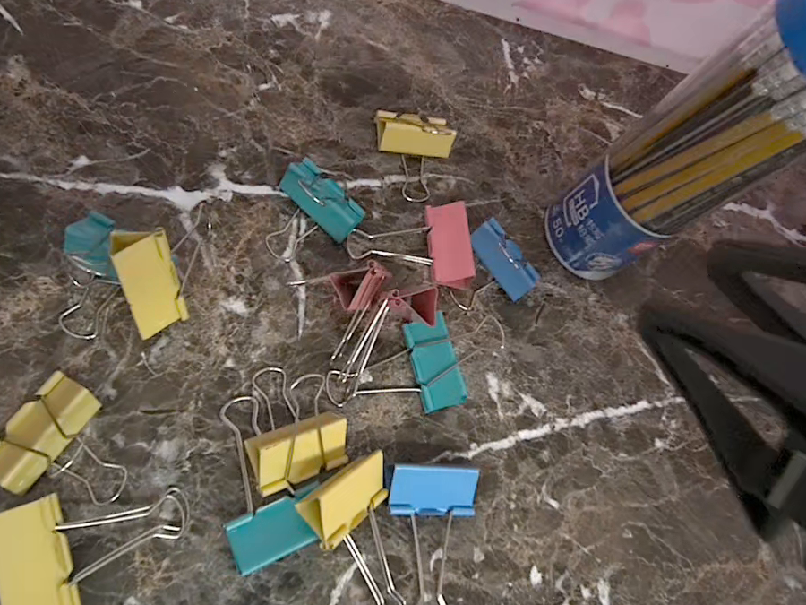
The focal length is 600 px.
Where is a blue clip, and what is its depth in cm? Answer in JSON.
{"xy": [432, 490], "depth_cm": 33.1}
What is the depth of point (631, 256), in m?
0.392
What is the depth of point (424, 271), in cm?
38.8
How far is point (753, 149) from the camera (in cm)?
29.5
